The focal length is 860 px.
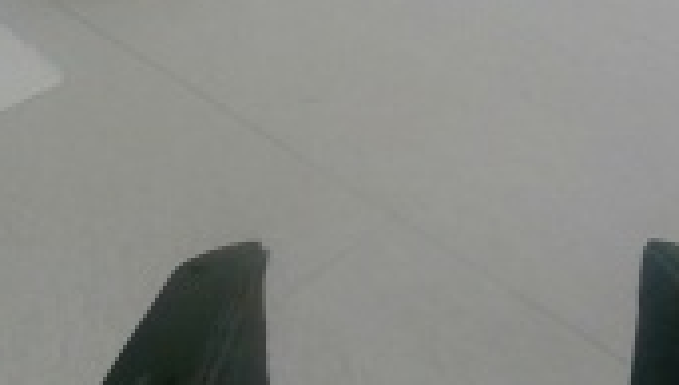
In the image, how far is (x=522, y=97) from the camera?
0.24 meters

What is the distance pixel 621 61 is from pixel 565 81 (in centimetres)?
2.0

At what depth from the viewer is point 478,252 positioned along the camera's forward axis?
193mm

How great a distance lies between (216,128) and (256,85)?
0.02 m

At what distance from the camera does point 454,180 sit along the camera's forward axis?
0.21 metres

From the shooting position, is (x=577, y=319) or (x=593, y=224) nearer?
(x=577, y=319)

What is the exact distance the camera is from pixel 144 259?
193 mm

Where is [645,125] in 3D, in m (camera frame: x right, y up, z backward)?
(0.081, 0.018, -0.227)

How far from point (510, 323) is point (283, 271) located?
50 millimetres

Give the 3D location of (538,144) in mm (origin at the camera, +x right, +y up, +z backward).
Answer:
(51, 12, -221)

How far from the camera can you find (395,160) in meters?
0.22

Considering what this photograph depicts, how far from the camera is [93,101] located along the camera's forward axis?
23.6 centimetres

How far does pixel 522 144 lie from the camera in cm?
22.1

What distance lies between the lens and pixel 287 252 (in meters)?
0.19

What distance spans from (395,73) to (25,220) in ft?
0.35

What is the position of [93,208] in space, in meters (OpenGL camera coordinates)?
(-0.058, -0.004, -0.205)

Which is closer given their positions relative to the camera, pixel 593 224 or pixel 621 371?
pixel 621 371

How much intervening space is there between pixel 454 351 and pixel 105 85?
0.418 ft

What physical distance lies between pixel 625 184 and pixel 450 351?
69mm

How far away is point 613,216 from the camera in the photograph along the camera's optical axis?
7.91 inches
